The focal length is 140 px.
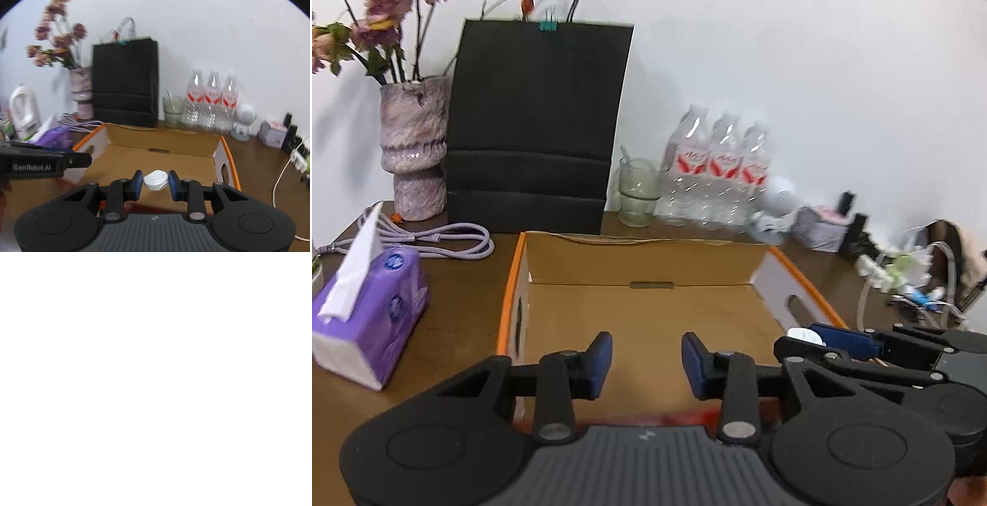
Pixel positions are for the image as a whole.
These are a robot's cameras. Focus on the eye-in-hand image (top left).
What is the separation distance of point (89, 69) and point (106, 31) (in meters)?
0.198

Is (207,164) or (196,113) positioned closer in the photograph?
(207,164)

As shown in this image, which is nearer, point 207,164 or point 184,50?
point 207,164

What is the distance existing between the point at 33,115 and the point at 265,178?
0.793 metres

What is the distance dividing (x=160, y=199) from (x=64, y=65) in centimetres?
63.9

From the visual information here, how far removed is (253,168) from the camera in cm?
34.2

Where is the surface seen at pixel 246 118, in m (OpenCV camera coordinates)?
(0.323, -0.073, 0.439)

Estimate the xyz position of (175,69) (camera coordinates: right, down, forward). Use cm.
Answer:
(7.3, -26.6, 50.5)

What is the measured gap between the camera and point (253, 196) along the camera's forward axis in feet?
0.849

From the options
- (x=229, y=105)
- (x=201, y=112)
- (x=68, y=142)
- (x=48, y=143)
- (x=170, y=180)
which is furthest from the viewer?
(x=201, y=112)

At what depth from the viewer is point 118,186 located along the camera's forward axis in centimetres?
8.8

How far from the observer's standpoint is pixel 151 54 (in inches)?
15.79

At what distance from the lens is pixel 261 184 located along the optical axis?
0.286m

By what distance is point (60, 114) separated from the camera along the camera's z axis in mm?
811

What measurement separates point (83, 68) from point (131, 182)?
1.893 feet

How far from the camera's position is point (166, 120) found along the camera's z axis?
0.561 metres

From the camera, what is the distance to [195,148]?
0.376 meters
